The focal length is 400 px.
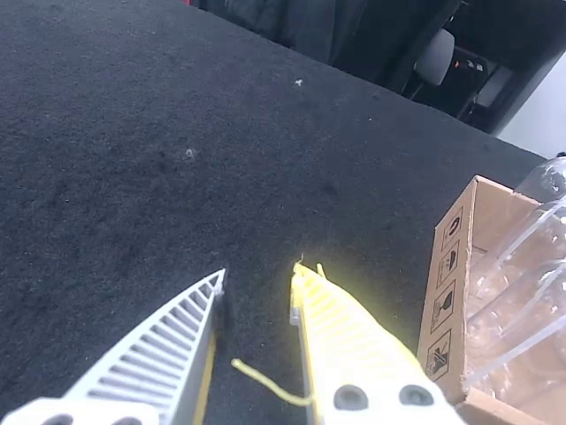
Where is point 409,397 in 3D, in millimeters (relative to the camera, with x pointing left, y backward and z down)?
(-27, -78, 37)

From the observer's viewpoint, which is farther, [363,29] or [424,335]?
[363,29]

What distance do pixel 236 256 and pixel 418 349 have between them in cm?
11.9

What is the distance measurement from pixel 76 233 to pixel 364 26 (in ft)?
1.797

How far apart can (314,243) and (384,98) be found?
22.7cm

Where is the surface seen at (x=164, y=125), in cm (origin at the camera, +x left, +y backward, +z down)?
(8.6, -32.2, -6.5)

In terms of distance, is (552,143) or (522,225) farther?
(552,143)

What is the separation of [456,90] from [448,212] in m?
1.622

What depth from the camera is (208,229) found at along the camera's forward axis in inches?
10.14

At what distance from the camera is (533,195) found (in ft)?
0.777

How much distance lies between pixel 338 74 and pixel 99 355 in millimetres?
365

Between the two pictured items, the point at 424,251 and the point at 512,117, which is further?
the point at 512,117

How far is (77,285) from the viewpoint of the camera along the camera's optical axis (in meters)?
0.214

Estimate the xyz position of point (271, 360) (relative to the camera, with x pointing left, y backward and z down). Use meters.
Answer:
(0.001, -0.210, 0.080)

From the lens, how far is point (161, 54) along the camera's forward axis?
39.8 cm

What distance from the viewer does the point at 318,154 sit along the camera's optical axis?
33.7cm

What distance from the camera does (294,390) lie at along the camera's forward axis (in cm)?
20.3

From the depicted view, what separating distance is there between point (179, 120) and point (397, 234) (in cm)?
19.4

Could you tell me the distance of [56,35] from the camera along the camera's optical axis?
38.3cm

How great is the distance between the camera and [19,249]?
0.221 metres

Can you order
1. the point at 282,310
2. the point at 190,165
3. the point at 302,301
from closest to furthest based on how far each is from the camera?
the point at 302,301 → the point at 282,310 → the point at 190,165

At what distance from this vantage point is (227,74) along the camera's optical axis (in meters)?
0.396

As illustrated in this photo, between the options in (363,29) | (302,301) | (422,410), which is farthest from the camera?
(363,29)
